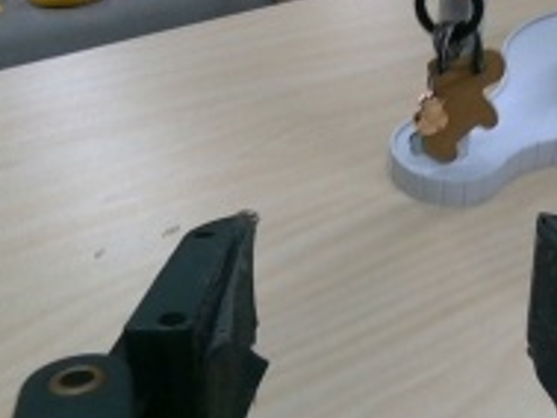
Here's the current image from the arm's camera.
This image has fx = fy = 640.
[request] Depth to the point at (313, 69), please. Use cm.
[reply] It's 40.2 cm away.
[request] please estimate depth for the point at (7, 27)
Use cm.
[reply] Somewhere near 199.9 cm.
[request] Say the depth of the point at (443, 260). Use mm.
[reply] Approximately 270 mm.
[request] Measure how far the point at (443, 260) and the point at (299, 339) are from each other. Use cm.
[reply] ~7.3 cm
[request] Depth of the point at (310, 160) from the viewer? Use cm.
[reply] I'd estimate 33.1 cm.
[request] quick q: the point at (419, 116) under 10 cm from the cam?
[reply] no
